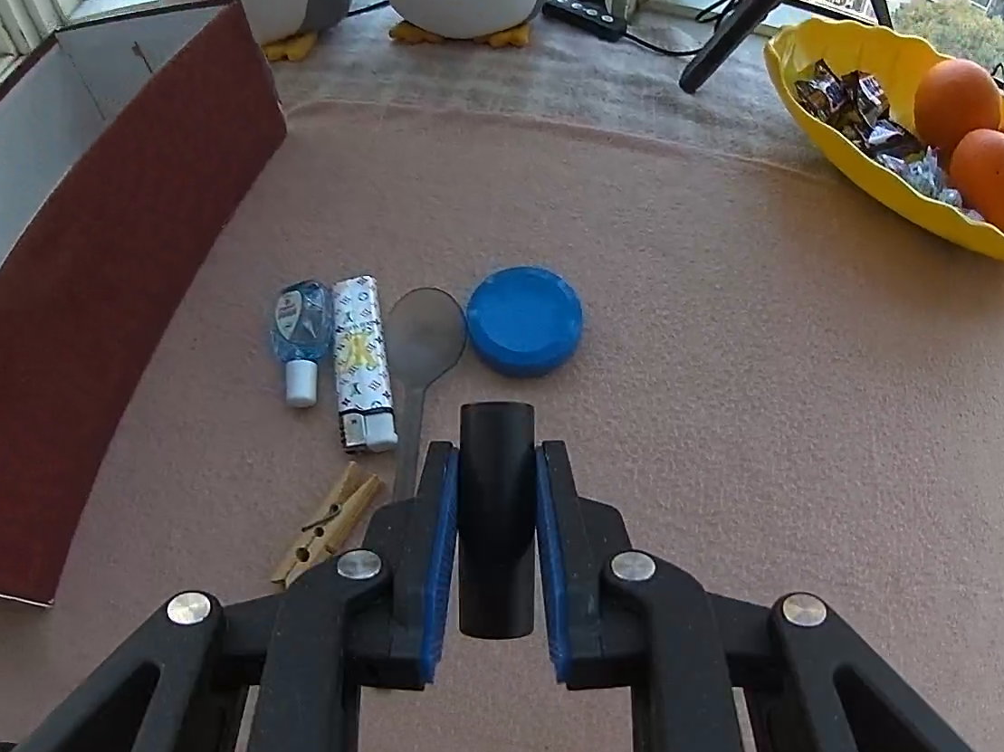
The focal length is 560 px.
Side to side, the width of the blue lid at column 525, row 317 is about 4.8 cm.
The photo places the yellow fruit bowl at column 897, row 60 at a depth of 31.7 cm.
